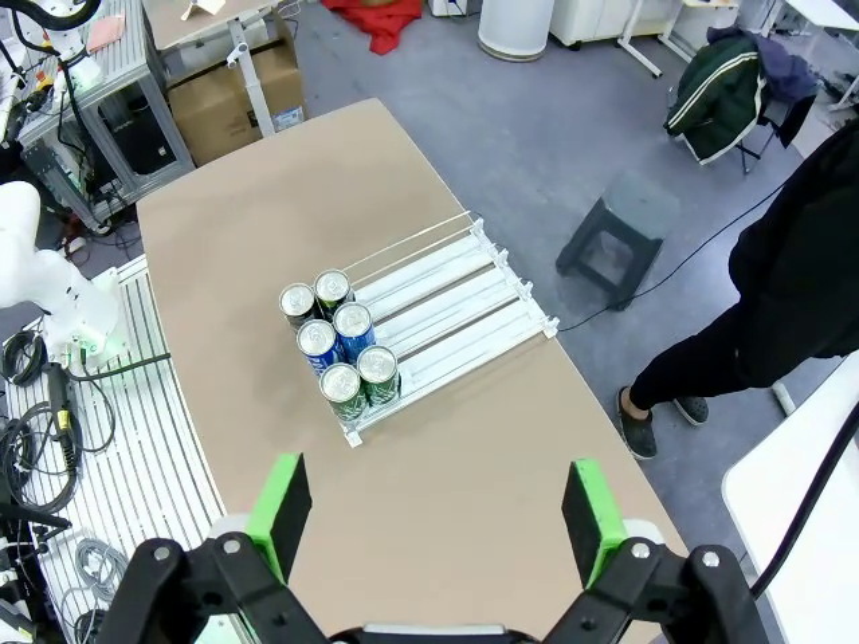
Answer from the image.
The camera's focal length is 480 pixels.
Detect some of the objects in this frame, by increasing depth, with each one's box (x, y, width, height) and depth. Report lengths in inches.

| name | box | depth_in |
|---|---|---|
| blue soda can | [297, 319, 45, 57] | 24.5 |
| blue soda can | [333, 302, 43, 63] | 25.0 |
| black soda can | [279, 283, 43, 50] | 26.1 |
| white plastic rack | [341, 213, 217, 234] | 31.5 |
| gray step stool | [556, 172, 124, 139] | 58.3 |
| dark green jacket | [664, 36, 101, 128] | 67.9 |
| cardboard box | [168, 19, 139, 147] | 69.8 |
| white trash bin | [478, 0, 76, 62] | 85.9 |

